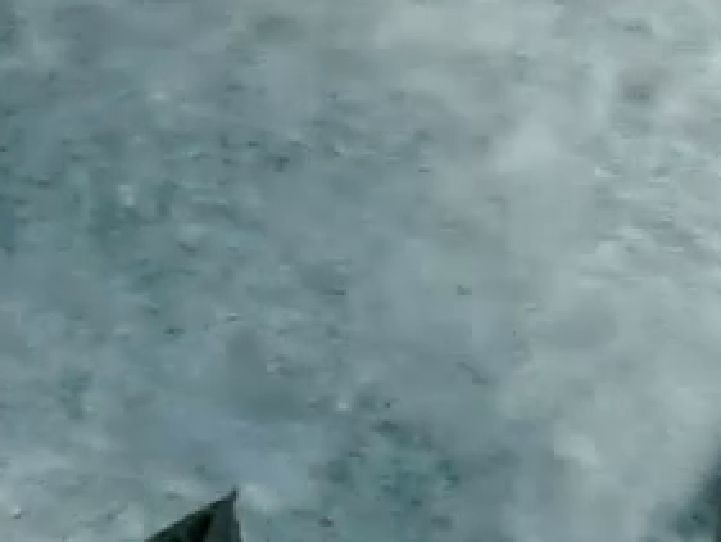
**depth of the spot at (314,163)**
24.9 centimetres or so.

**Looking at this photo, what's the depth of the spot at (3,489)?**
I'd say 22.7 centimetres.

**camera to the spot at (529,440) distance pls**
Looks like 22.5 centimetres.

**What's the z-distance of the spot at (583,525) from the camera?**
Approximately 21.8 centimetres.

**Depth estimate for the spot at (247,468), please.**
Somewhere near 22.6 centimetres.

**what's the real distance the spot at (3,489) to the spot at (152,309)**
They're about 4.7 centimetres apart.

**distance camera the spot at (193,55)**
Its depth is about 26.5 centimetres.

**How far are the spot at (247,468) and the spot at (193,55) from each other?**
I'd say 9.7 centimetres.

